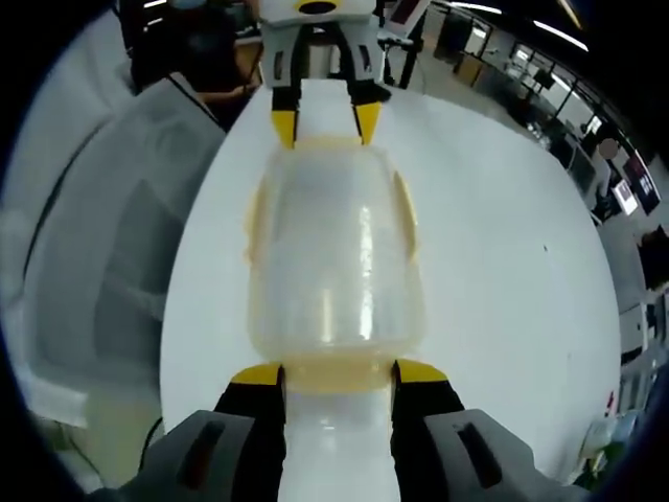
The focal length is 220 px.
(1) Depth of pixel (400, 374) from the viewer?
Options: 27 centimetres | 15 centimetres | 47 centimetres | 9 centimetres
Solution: 9 centimetres
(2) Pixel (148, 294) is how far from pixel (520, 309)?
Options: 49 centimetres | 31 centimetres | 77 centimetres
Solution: 49 centimetres
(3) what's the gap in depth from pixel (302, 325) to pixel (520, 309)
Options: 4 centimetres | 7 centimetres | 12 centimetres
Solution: 7 centimetres
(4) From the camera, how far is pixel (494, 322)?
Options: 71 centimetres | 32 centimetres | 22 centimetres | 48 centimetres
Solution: 22 centimetres
